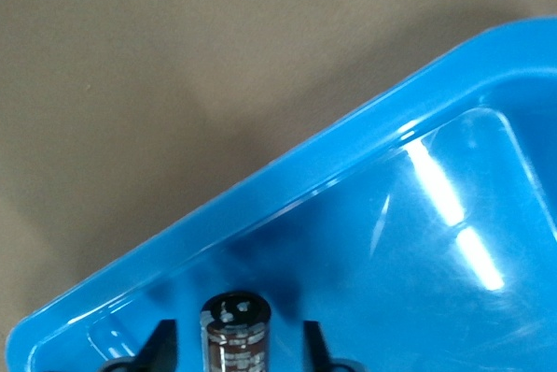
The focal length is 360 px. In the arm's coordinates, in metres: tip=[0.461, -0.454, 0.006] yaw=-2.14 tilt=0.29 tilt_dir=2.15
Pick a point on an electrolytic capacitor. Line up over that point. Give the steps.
Electrolytic capacitor: pixel (236, 353)
Where the gripper would land: (238, 351)
Error right in the picture ~ 0.003 m
Error up in the picture ~ 0.014 m
Picture right, in the arm's axes = (cos(yaw), sin(yaw)) = (cos(-2.14), sin(-2.14)) = (-0.539, -0.842)
Picture up, in the arm's axes = (-sin(yaw), cos(yaw)) = (0.842, -0.539)
Move = error right * picture right + error up * picture up = 0.003 * (-0.539, -0.842) + 0.014 * (0.842, -0.539) = (0.010, -0.010) m
New position = tip + move = (0.461, -0.454) + (0.010, -0.010) = (0.471, -0.464) m
Length of the move = sqrt(0.010**2 + (-0.010)**2) = 0.014 m
Lined up before moving (within 0.02 m)? 0.014 < 0.02, so yes
